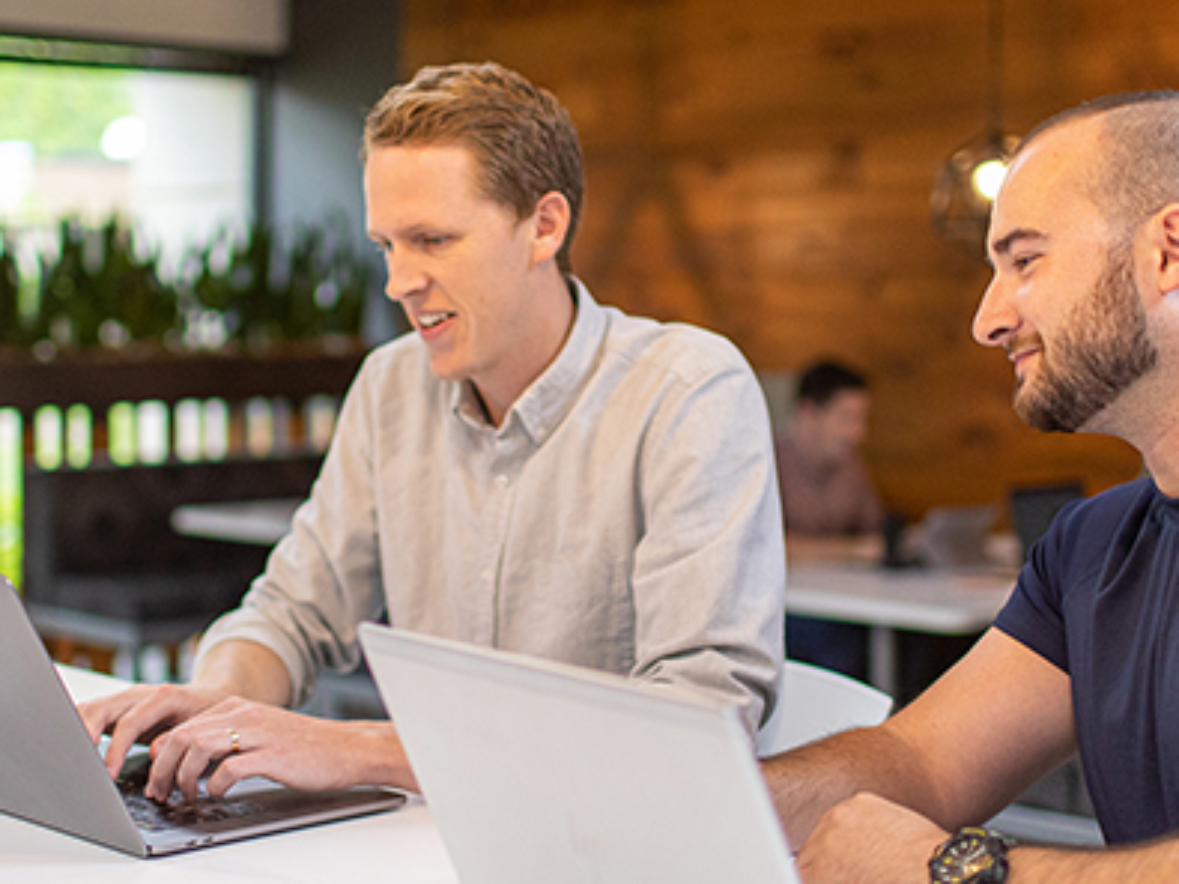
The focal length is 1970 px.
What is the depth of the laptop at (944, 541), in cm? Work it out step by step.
Edges: (903, 540), (990, 535)
Physical size ≈ 19.0 cm
Apparent size = sqrt((990 - 903)^2 + (540 - 535)^2) = 87 px
Depth = focal length * physical size / apparent size = 1970 * 19.0 / 87 = 430.2 cm
